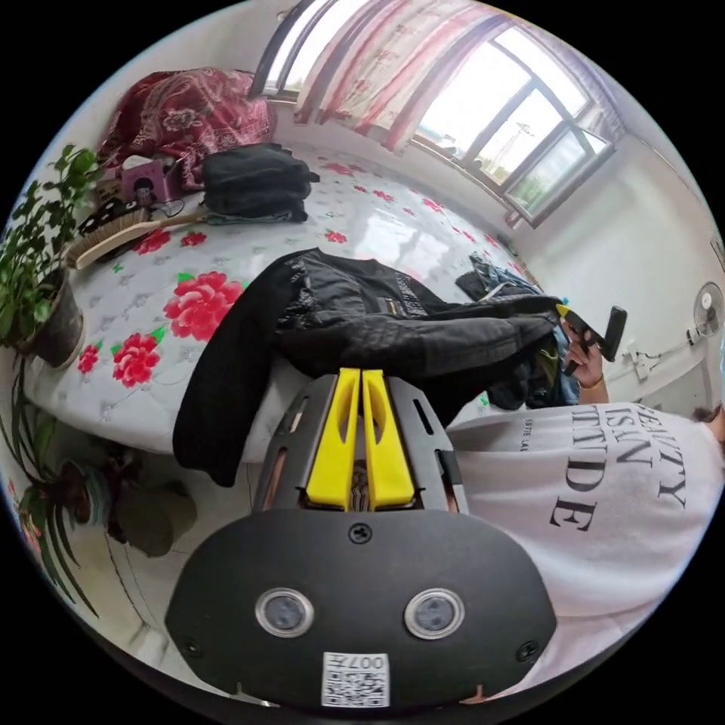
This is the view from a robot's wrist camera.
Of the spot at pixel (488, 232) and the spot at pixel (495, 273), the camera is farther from the spot at pixel (488, 232).
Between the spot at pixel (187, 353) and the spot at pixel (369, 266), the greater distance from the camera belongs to the spot at pixel (369, 266).
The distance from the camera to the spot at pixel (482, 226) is 188.4 cm.
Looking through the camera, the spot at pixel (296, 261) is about 56.6 cm away.
